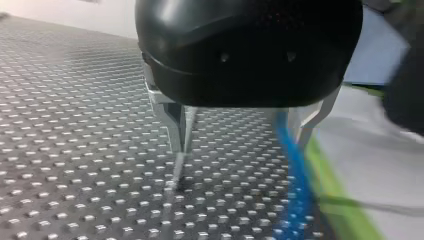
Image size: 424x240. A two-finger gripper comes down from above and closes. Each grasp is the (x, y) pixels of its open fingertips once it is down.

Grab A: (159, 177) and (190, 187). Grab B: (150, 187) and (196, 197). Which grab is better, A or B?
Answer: A

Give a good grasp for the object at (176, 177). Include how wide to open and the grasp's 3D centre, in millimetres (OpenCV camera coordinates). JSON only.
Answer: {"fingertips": [[163, 173], [191, 181]], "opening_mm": 29, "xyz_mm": [-37, 47, 294]}

